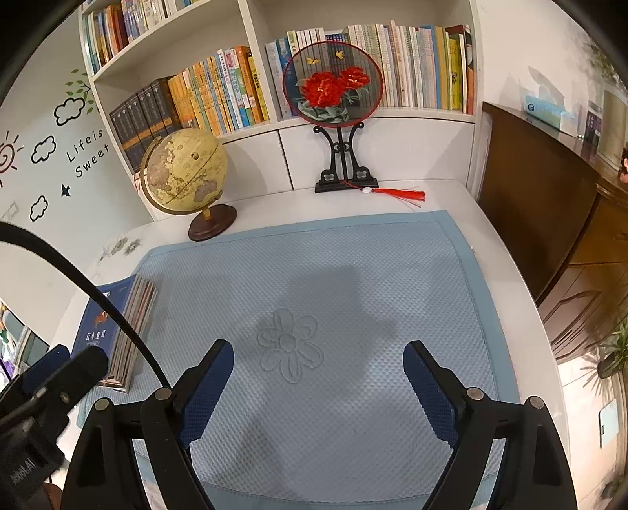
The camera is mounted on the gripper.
**Question:** Is pixel (394,254) more than 30 in from where the picture was taken? True or false?
**Answer:** False

**Question:** Now find how far pixel (137,215) is from pixel (333,307). Measure in inches.
**Answer:** Straight line: 38.3 in.

**Question:** Quick one: depth of pixel (137,215)? Measure in inches.
**Answer:** Roughly 31.6 in.

